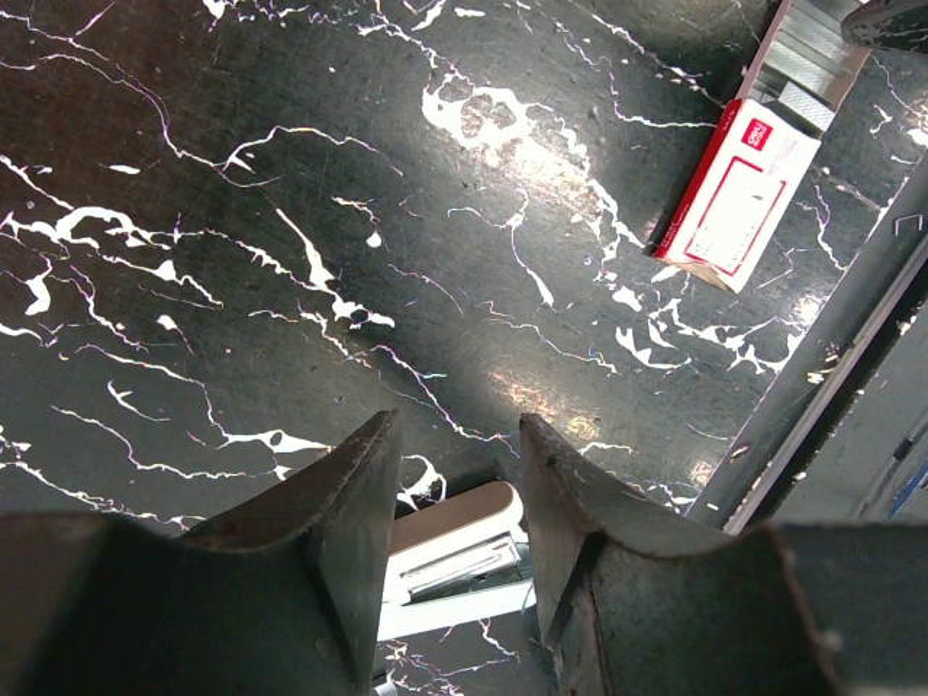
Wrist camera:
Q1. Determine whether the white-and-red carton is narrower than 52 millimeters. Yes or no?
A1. Yes

